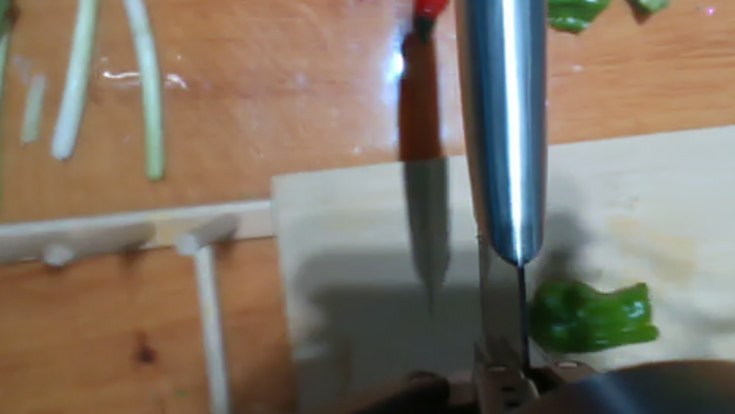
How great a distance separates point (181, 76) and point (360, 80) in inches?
3.73

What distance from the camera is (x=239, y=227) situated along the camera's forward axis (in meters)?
0.369

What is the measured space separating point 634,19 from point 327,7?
16.4 centimetres

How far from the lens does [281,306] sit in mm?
386

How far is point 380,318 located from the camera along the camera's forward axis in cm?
37.2

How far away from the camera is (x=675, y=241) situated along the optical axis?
0.368 meters

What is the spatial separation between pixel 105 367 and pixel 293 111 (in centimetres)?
17.0

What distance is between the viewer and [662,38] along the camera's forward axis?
0.378 metres

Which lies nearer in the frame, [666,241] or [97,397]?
[666,241]

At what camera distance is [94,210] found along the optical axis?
38.6 cm

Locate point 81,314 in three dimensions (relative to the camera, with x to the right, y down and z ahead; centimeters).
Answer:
(-15.3, 5.7, 38.9)

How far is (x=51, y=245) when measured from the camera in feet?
1.250

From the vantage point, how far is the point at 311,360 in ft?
1.227

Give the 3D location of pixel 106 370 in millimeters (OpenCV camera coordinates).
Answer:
(-139, 87, 391)

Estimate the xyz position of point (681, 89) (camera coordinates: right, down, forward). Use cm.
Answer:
(16.8, -6.3, 37.9)

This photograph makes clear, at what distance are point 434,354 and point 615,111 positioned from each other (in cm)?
16.1

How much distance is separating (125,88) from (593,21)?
0.822 feet

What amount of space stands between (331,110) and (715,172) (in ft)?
0.663

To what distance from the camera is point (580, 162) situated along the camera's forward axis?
1.206 feet
